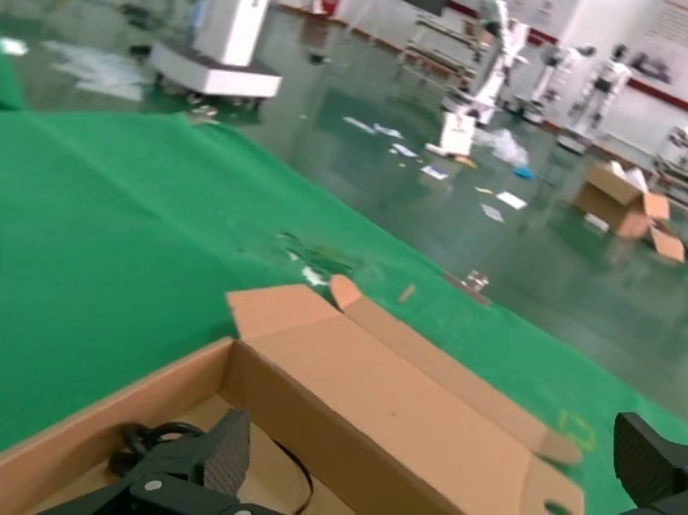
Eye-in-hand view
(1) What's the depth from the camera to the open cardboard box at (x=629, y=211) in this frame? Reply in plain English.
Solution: Along the camera's viewing axis, the open cardboard box at (x=629, y=211) is 3901 millimeters out.
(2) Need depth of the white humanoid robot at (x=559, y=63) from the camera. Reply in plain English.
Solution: The scene depth at the white humanoid robot at (x=559, y=63) is 6458 millimeters.
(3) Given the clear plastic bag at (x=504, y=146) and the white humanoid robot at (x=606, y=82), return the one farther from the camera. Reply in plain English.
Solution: Comparing the white humanoid robot at (x=606, y=82) and the clear plastic bag at (x=504, y=146), the more distant object is the white humanoid robot.
